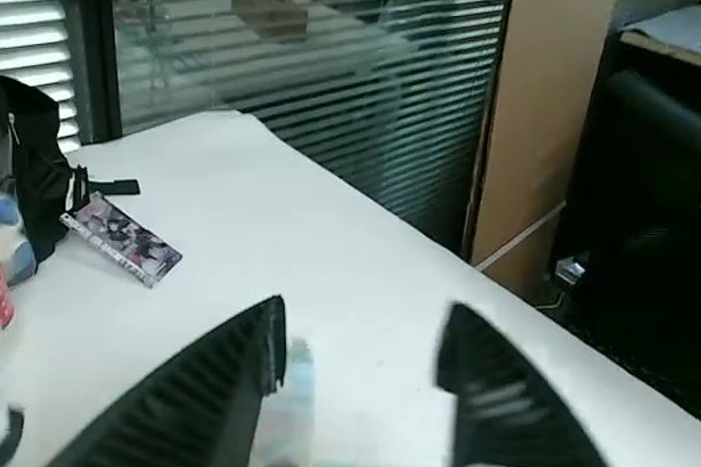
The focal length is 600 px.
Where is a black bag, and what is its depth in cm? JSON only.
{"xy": [16, 125], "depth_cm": 44.8}
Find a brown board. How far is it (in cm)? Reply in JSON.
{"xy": [550, 100], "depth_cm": 114.4}
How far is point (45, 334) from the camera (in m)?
0.45
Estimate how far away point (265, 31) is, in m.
0.78
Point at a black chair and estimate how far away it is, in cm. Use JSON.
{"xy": [673, 218], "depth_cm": 53.1}
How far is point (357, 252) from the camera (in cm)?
56.8
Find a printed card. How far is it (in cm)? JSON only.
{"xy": [123, 240], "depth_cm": 52.1}
